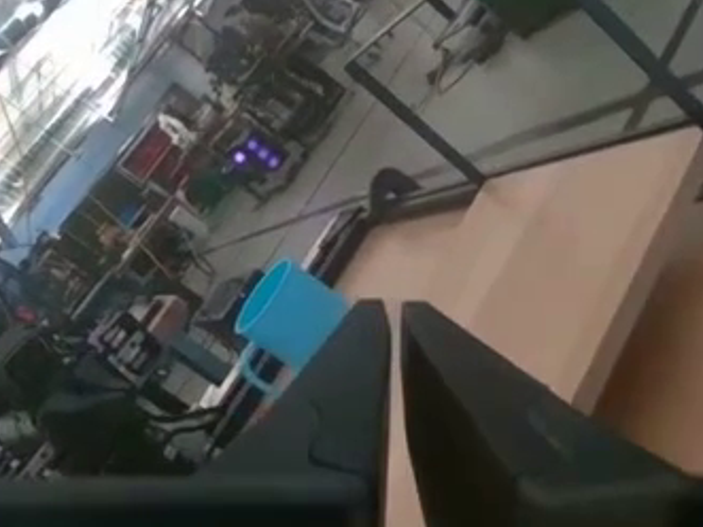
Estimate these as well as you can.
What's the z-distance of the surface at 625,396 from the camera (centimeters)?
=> 33.1cm.
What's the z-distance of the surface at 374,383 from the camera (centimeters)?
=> 7.8cm.
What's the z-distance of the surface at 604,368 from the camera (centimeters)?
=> 30.0cm.
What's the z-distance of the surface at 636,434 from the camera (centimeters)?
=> 31.2cm.
